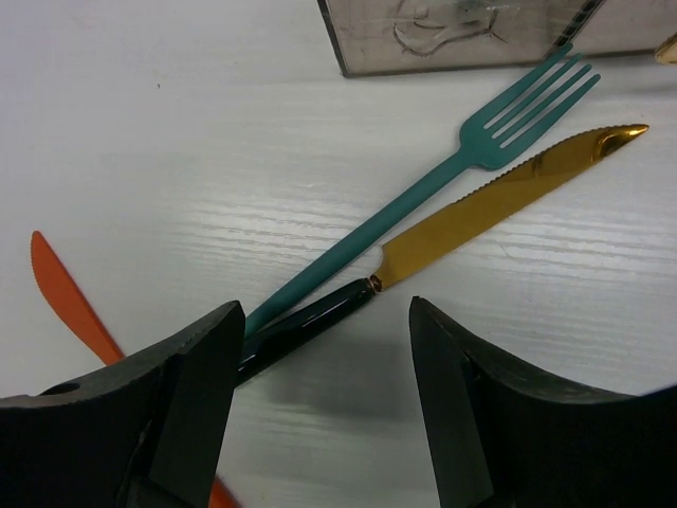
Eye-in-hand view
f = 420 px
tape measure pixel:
Not visible
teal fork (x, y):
(423, 191)
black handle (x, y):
(317, 320)
